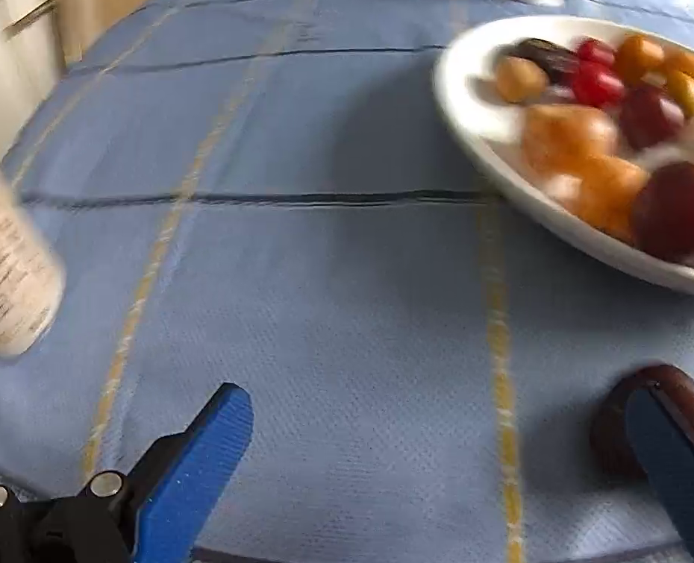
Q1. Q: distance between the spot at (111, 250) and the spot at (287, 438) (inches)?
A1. Approx. 5.6in

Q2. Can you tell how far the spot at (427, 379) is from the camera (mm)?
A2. Approx. 162mm

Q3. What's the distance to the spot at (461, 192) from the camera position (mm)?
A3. Approx. 215mm

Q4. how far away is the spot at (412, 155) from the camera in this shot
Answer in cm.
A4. Approx. 23.6cm

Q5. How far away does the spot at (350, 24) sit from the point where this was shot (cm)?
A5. Approx. 35.6cm

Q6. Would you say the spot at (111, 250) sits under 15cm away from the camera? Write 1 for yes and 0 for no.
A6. 0

